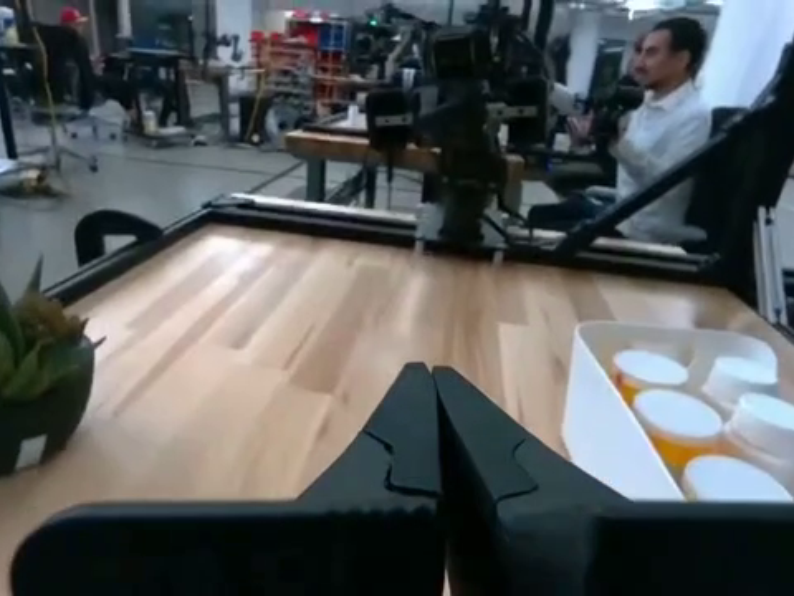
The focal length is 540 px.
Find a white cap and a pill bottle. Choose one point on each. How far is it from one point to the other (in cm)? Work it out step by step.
White cap: pixel (720, 479), depth ≈ 26.0 cm
Pill bottle: pixel (679, 421), depth ≈ 29.8 cm
Offset across the image ≈ 2.0 cm
Depth offset = 29.8 - 26.0 = 3.8 cm
Total distance = √(offset across the image² + depth offset²) = √(2.0² + 3.8²) = 4.3 cm
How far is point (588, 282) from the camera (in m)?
0.705
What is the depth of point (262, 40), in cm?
464.3
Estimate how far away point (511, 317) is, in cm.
58.2
